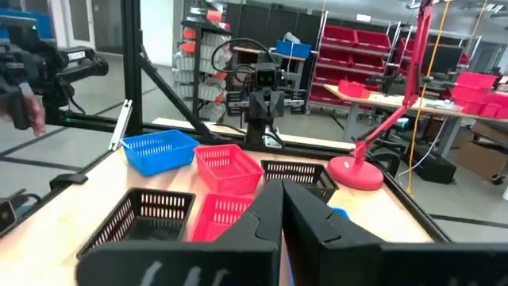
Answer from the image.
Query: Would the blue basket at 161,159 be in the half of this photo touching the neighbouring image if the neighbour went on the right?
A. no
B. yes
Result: A
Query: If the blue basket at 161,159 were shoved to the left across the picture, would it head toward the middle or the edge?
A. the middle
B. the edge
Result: B
